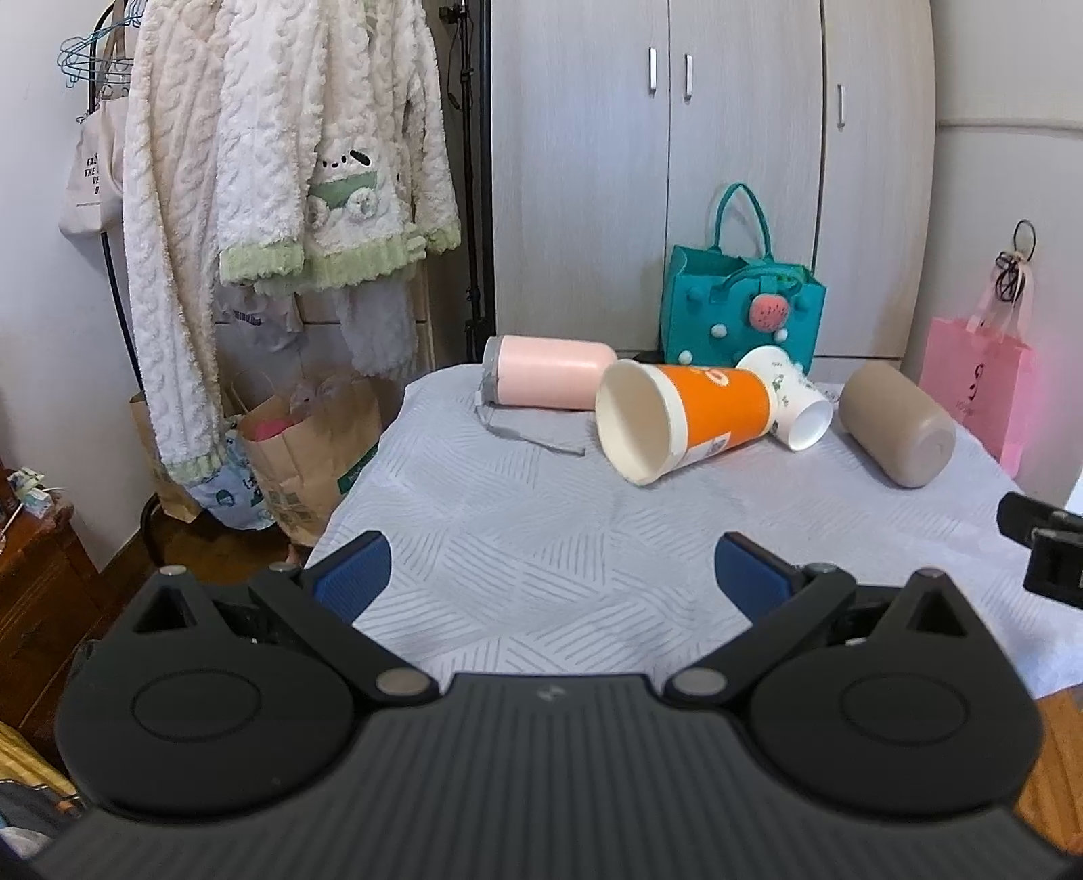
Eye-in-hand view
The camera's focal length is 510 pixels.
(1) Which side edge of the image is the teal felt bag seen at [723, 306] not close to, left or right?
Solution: Left.
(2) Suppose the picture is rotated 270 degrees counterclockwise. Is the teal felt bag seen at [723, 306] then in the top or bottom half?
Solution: Bottom.
